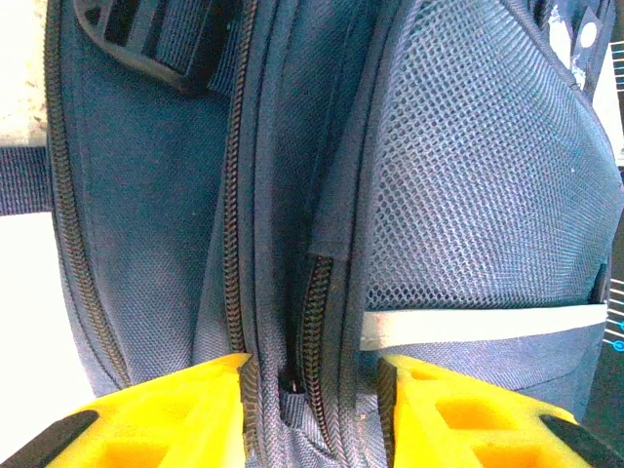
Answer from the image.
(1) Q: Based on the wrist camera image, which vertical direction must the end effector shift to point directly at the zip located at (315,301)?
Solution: up
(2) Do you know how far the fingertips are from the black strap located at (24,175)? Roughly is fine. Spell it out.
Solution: thirteen centimetres
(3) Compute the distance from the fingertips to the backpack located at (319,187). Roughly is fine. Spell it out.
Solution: five centimetres
